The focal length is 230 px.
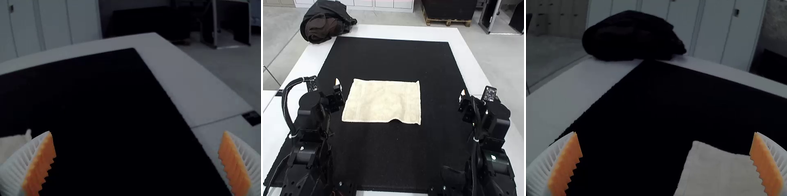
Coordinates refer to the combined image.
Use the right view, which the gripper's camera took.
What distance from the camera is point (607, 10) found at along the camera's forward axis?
345.8cm

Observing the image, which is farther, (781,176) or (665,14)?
(665,14)

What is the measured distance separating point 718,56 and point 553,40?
10.148 ft

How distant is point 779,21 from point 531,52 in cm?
435.4

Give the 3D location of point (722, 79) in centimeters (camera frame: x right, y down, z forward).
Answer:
(20.9, -8.7, 84.6)

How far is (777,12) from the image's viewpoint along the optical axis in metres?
3.250

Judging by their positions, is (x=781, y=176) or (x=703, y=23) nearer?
(x=781, y=176)

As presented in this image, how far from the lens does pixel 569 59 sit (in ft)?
9.675

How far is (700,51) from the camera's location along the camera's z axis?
346.3 cm

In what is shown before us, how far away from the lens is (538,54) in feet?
9.722

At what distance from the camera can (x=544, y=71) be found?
2474mm

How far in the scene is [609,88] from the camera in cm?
63.4

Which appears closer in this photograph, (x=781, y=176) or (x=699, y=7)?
(x=781, y=176)

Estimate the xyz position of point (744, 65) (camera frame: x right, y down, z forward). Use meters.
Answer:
(1.220, -0.578, 3.390)

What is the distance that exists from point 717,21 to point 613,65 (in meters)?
2.785

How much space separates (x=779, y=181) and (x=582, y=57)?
3.392 meters

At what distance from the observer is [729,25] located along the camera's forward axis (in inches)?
124.11
